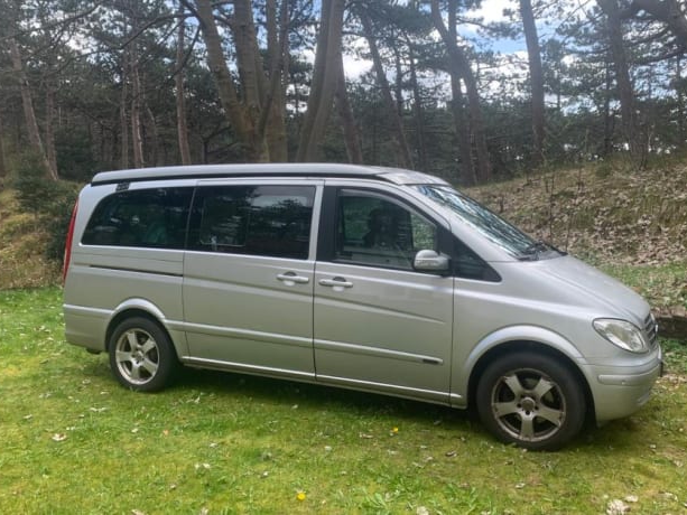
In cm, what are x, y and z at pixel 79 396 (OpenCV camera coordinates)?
(-240, 127, 511)

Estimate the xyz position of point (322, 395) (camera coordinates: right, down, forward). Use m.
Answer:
(-0.19, 1.22, 4.94)

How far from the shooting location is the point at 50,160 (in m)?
25.9

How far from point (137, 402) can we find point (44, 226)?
14.7m

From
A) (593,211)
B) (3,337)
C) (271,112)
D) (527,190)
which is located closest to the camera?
(3,337)

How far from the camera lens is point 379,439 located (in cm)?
402

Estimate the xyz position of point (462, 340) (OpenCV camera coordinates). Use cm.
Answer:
(84, 59, 392)

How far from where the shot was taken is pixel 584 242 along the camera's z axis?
36.2 ft

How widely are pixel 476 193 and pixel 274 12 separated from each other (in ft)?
24.2

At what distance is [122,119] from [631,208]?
844 inches

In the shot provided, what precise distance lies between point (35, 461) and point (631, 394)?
3952mm

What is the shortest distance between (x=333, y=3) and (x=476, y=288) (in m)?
7.58

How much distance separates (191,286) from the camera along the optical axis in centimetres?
488

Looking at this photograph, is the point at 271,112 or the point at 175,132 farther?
the point at 175,132

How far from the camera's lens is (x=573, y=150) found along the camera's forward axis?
16.1m

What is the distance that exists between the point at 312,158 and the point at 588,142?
34.0 ft

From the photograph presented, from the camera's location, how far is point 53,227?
13199mm

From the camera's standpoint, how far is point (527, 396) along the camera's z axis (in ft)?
12.4

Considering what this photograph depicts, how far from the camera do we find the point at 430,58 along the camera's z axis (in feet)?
74.6

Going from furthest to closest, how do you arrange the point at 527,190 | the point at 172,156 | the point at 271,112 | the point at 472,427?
the point at 172,156, the point at 527,190, the point at 271,112, the point at 472,427

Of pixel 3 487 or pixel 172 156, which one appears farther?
pixel 172 156

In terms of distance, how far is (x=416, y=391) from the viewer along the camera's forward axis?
413 cm

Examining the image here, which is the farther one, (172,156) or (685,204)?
(172,156)
